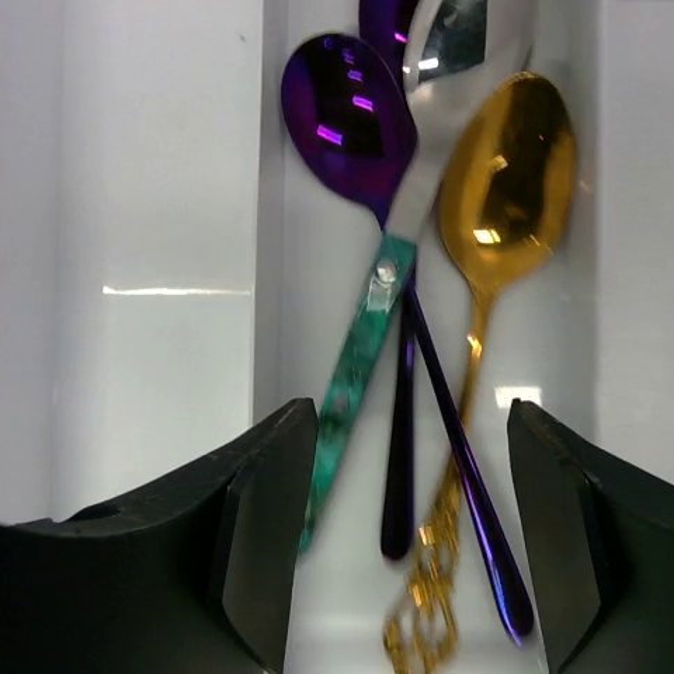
Operator: Setting something down next to the teal-handled spoon located at (362, 351) but not between the gold spoon located at (510, 162) and the teal-handled spoon located at (362, 351), which side of the teal-handled spoon located at (362, 351) should it go, left or right?
A. left
B. right
Robot: A
Operator: Sliding the teal-handled spoon located at (362, 351) straight sideways in the image until it meets the gold spoon located at (510, 162), which direction would it travel: left or right?
A. left
B. right
Robot: B
Operator: Which side of the photo, top or bottom, should a crop start from so that the gold spoon located at (510, 162) disappears before the teal-handled spoon located at (362, 351)?
A. bottom
B. top
Robot: B
